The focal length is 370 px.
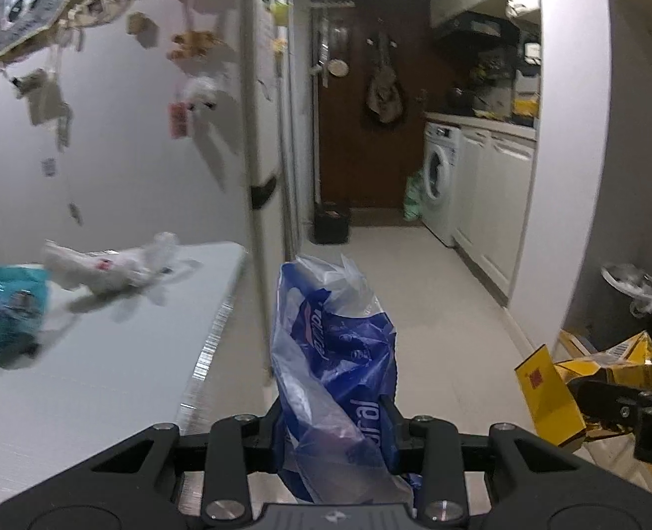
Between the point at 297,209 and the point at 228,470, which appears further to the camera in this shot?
the point at 297,209

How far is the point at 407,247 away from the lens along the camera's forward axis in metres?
2.497

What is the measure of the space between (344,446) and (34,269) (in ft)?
1.285

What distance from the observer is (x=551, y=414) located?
14.3 cm

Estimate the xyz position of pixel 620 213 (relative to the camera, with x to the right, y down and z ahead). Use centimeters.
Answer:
(96.1, -21.0, 93.2)

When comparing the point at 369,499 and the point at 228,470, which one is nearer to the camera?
the point at 228,470

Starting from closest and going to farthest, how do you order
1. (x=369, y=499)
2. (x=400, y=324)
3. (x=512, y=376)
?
(x=369, y=499)
(x=512, y=376)
(x=400, y=324)

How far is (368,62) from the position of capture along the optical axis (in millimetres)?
2682

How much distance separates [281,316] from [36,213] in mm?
1301

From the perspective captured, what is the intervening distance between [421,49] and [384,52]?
318mm

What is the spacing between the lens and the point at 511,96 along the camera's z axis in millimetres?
2212

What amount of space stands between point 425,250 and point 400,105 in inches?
50.86

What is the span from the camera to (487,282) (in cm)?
194.7

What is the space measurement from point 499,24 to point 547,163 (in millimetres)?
1450

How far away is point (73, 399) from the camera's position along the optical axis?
0.758ft

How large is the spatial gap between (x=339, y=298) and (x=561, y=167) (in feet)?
4.359

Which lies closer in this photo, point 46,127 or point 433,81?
point 46,127

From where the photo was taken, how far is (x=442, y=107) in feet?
8.760

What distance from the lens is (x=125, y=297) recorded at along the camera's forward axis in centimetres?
38.0

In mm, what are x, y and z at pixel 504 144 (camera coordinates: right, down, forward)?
(852, -611, 1590)

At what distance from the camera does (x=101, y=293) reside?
0.380m

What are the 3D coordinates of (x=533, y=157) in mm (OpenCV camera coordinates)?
(846, -475, 1319)

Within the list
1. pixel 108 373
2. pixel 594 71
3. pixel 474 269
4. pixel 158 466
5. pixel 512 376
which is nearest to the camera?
pixel 158 466
